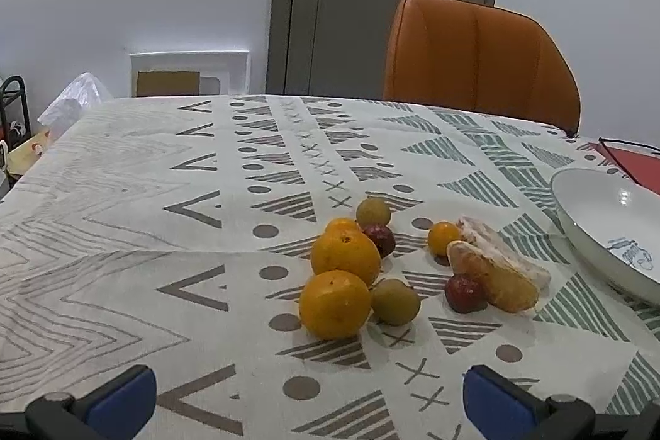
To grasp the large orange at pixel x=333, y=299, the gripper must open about 1.5in.
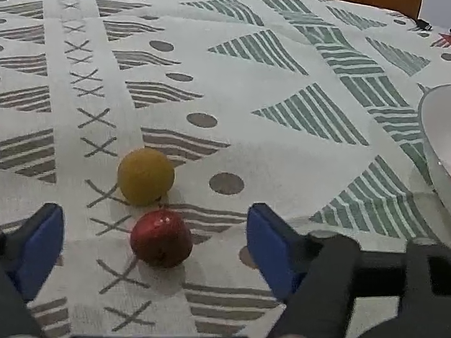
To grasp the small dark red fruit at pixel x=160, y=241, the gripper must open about 0.9in.
